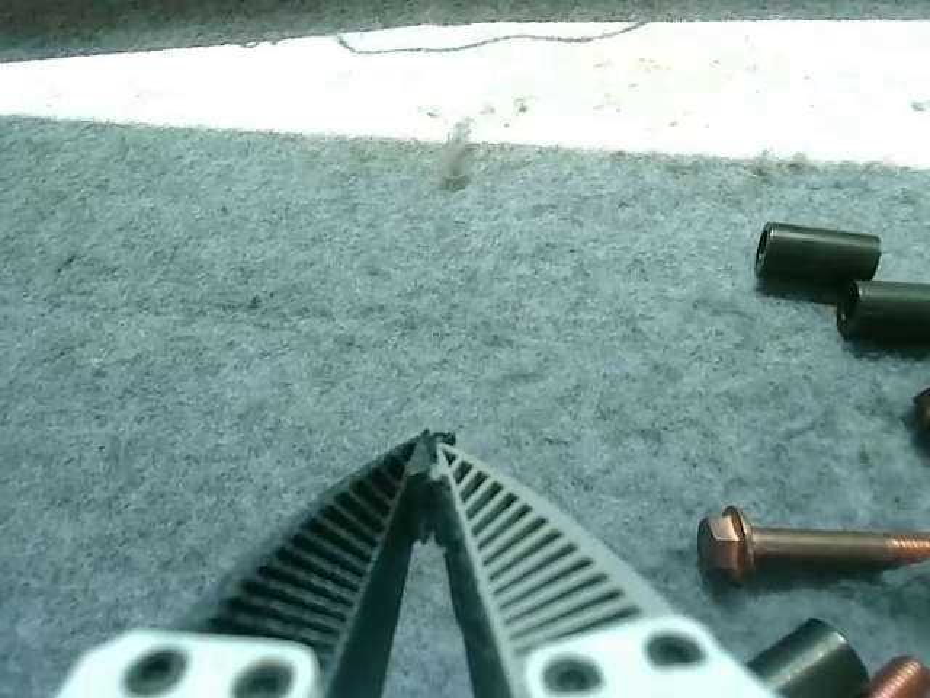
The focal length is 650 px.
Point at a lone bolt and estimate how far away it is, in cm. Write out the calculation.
Location: (798, 546)
Edge pixels: (697, 538), (898, 565)
Span in the image = sqrt((898 - 697)**2 + (565 - 538)**2) = 203 px
Real span ~ 5.2 cm
Depth = focal length * real span / span in the image = 650 * 5.2 / 203 = 16.7 cm
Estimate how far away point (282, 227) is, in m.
0.268
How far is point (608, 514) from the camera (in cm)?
19.3
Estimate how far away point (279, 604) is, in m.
0.086
